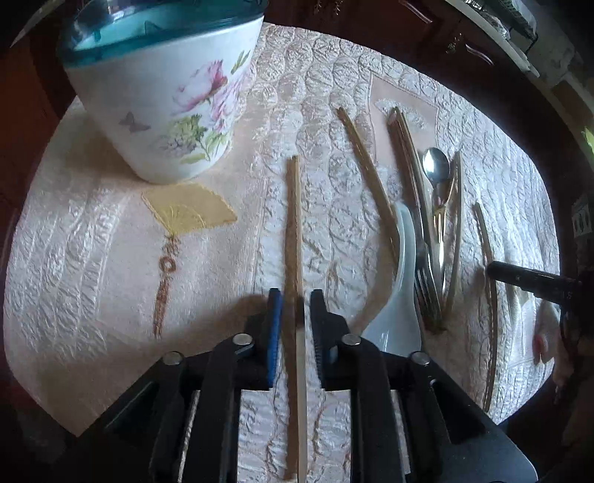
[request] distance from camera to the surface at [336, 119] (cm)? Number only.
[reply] 20.0
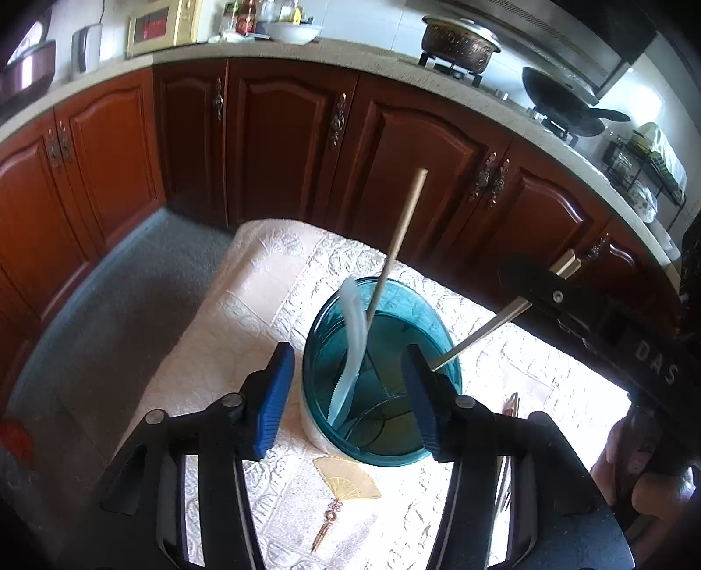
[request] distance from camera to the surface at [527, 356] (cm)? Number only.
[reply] 30.0
